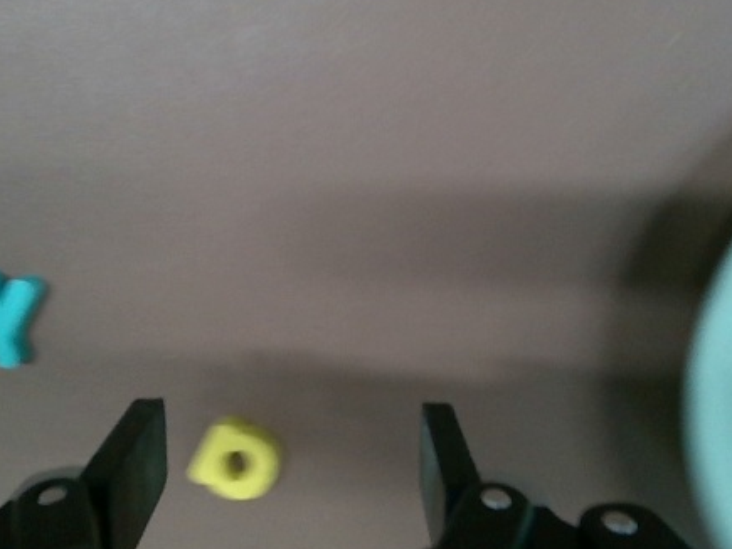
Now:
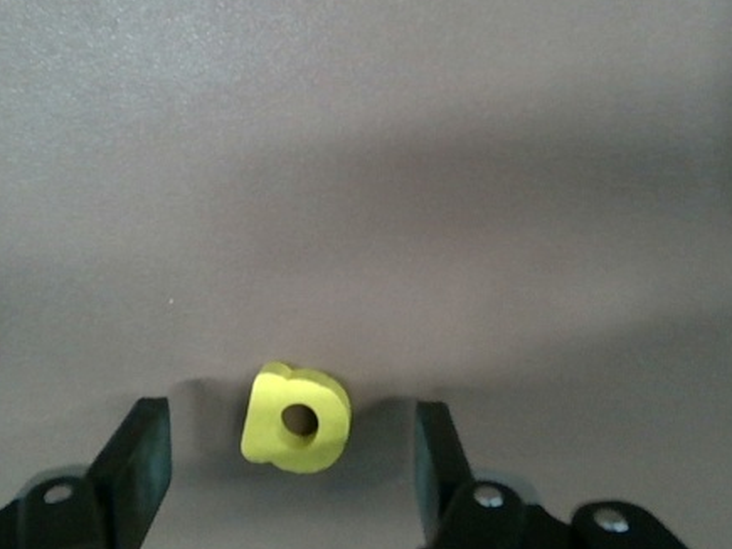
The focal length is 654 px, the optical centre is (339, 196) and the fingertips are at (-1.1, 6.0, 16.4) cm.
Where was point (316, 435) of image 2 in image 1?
[250, 475]
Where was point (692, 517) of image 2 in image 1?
out of view
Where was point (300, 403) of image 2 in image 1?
[243, 451]
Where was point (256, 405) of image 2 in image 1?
[211, 445]
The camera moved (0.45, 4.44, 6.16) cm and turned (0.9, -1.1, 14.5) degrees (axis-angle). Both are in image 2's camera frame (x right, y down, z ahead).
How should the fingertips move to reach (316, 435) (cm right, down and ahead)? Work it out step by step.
Same point in image 1: (250, 475)
Lens distortion: small
Without the rotation = (250, 475) rotated by (-0.9, 1.1, -14.5) degrees = (336, 499)
Parallax in y = 499 - 435 = 64 px
Pixels from centre = 499 - 196 = 303 px
Depth = (focal length × move down - pixels from centre × move ahead) / parallax = (654 × 4.44 - 303 × 6.16) / 64 = (2903.76 - 1866.48) / 64 = 1037.28 / 64 = 16.2 cm
Right of the camera = (x - centre x) × depth / focal length = (316 - 339) × 16.2 / 654 = -0.6 cm
Down from the camera = (y - centre y) × depth / focal length = (435 - 196) × 16.2 / 654 = 5.9 cm
Offset = (right, down, depth) - fingertips = (-0.6, 5.9, 16.2) - (-1.1, 6.0, 16.4) = (0.5, -0.1, -0.2) cm
Between the fingers? yes
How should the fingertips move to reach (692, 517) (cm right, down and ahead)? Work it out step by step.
Same point in image 1: out of view, so can't triangulate
Depth ≈ 16.1 cm
Right of the camera = (x - centre x) × depth / focal length = (692 - 339) × 16.1 / 654 = 8.7 cm
Down from the camera = (y - centre y) × depth / focal length = (517 - 196) × 16.1 / 654 = 7.9 cm
Offset = (right, down, depth) - fingertips = (8.7, 7.9, 16.1) - (-1.1, 6.0, 16.4) = (9.8, 1.9, -0.3) cm
Between the fingers? no
